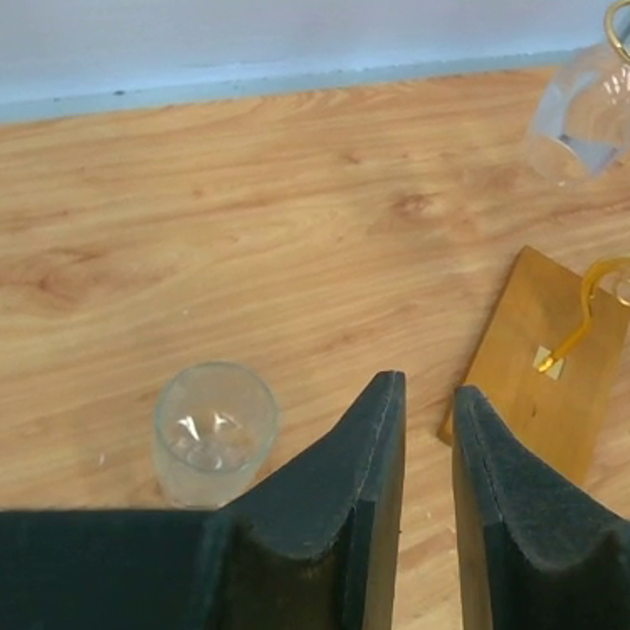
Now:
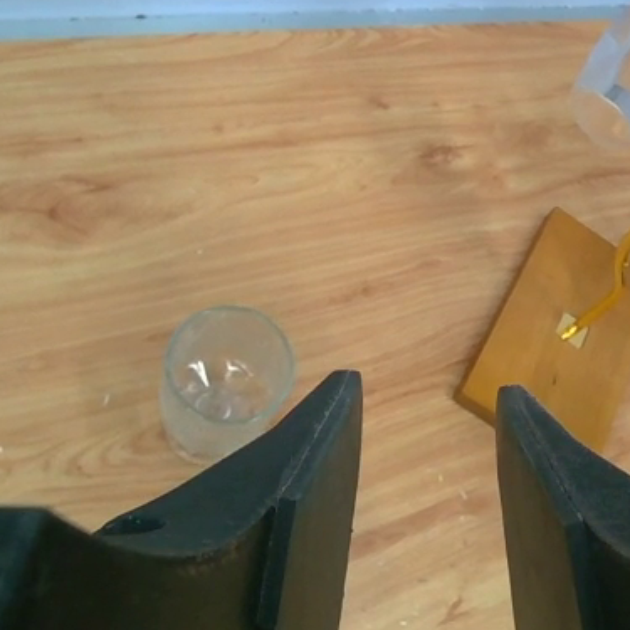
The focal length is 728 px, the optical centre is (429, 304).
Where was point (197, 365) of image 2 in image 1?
[186, 420]
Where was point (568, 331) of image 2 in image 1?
[545, 364]
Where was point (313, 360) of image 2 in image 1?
[297, 408]
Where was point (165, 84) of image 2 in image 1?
[145, 155]
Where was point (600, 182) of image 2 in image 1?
[568, 218]
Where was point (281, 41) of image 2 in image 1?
[254, 106]
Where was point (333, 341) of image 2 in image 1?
[317, 389]
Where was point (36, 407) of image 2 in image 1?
[34, 471]
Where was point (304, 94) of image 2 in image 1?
[279, 155]
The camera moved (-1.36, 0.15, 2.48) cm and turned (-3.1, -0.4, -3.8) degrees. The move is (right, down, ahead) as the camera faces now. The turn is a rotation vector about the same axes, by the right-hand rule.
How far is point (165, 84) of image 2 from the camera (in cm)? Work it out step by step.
Same point in image 1: (145, 155)
Lens distortion: small
Corrected for the turn = (145, 155) rotated by (3.1, 0.4, 3.8) degrees = (159, 95)
Disparity in y = 95 - 84 = 11 px
Pixels from centre = 95 - 304 = -209 px
Depth = (focal length * move down - pixels from centre * move ahead) / disparity = (728 * 0.15 - (-209) * 2.48) / 11 = (109.2 - (-518.32)) / 11 = 627.52 / 11 = 57.0 cm
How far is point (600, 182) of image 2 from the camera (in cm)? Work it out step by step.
Same point in image 1: (568, 218)
Lens distortion: small
Corrected for the turn = (568, 218) rotated by (3.1, 0.4, 3.8) degrees = (581, 187)
Disparity in x = 581 - 600 = -19 px
Pixels from centre = 581 - 429 = 152 px
Depth = (focal length * move right - pixels from centre * move ahead) / disparity = (728 * (-1.36) - 152 * 2.48) / (-19) = (-990.08 - 376.96) / (-19) = -1367.04 / (-19) = 71.9 cm
